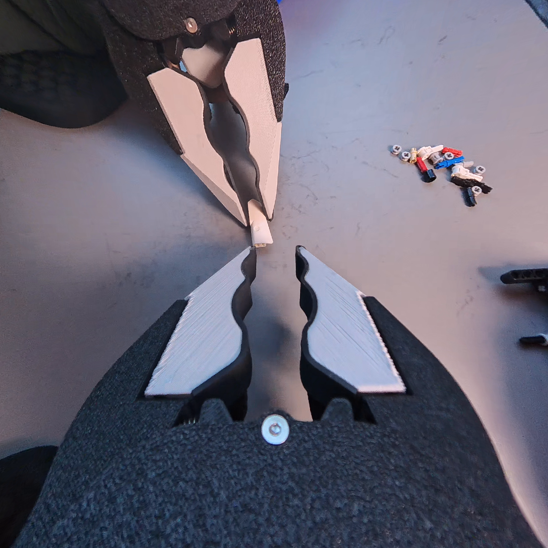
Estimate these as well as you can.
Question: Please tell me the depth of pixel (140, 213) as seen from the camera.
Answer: 201 millimetres

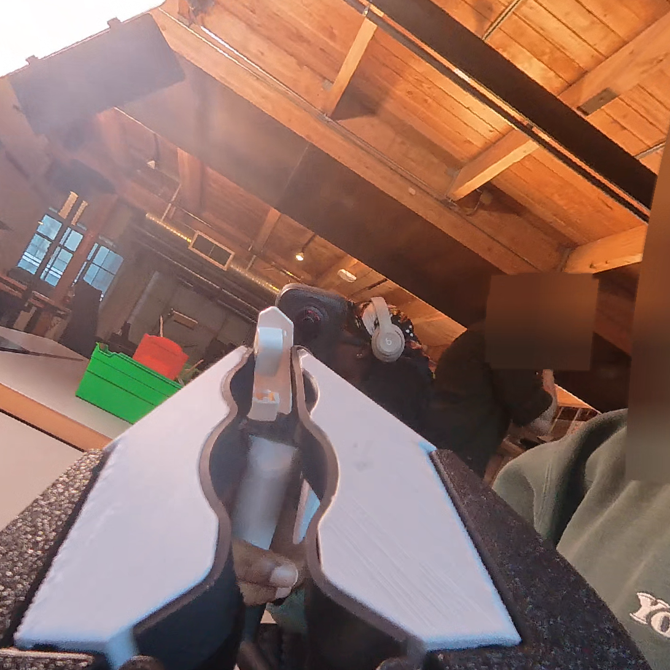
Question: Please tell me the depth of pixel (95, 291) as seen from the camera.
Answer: 3512 millimetres

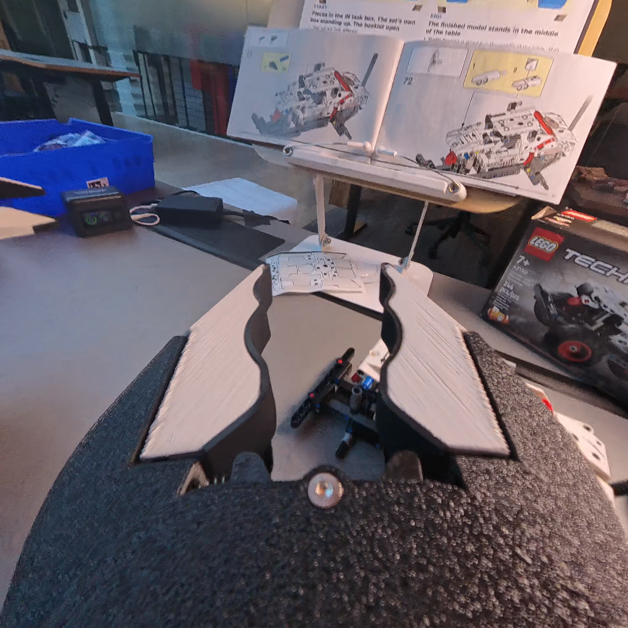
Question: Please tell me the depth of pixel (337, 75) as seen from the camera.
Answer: 317 millimetres

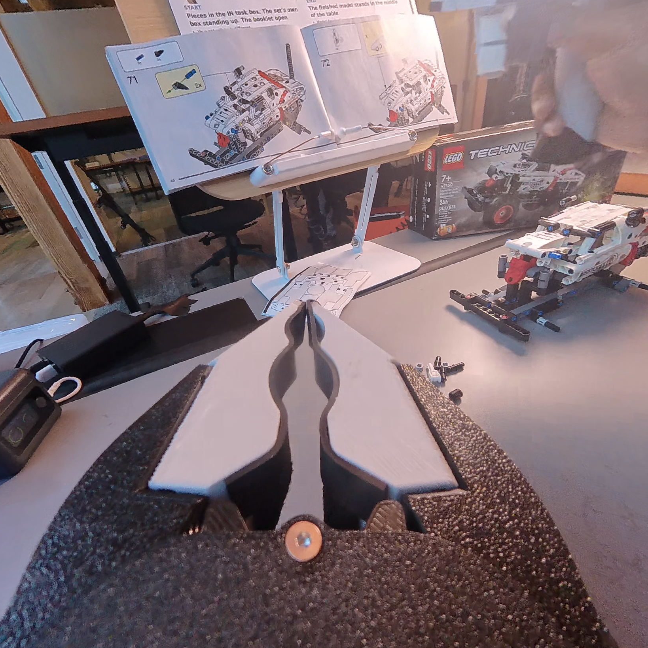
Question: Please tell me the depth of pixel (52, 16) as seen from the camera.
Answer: 2523 millimetres

